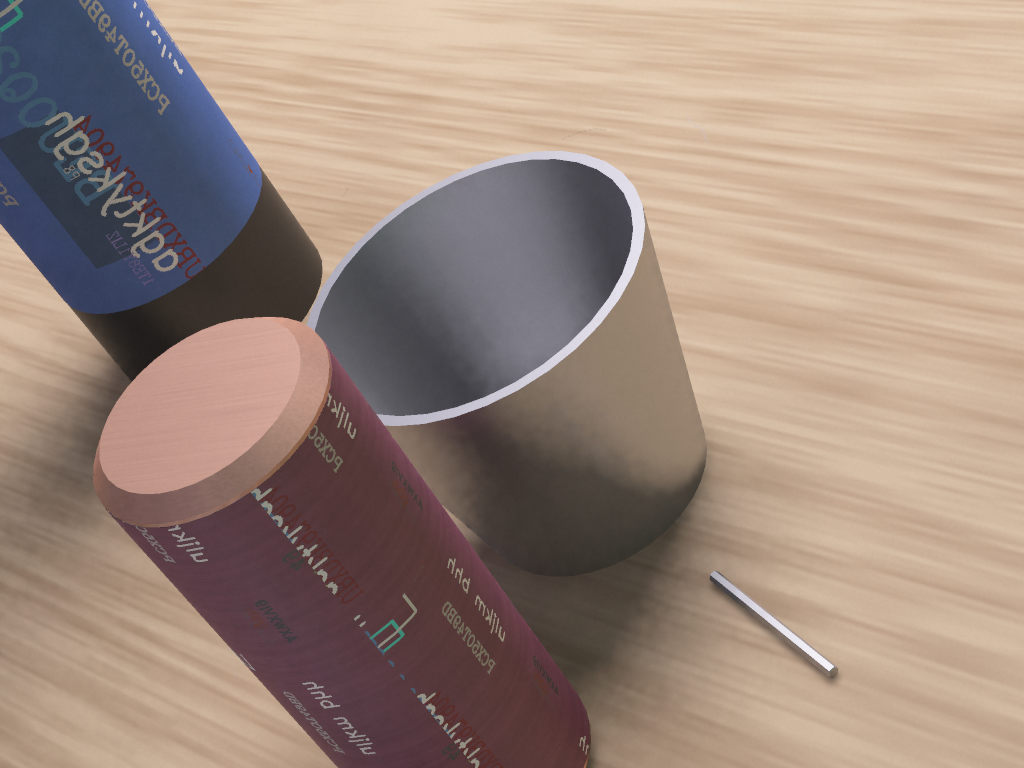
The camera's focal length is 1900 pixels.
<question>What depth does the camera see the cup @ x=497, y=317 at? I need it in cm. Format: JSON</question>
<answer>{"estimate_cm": 50.9}</answer>
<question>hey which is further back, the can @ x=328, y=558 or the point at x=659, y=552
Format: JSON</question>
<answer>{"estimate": "point at x=659, y=552"}</answer>
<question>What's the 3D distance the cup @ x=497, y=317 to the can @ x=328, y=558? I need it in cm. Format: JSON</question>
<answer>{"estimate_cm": 15.6}</answer>
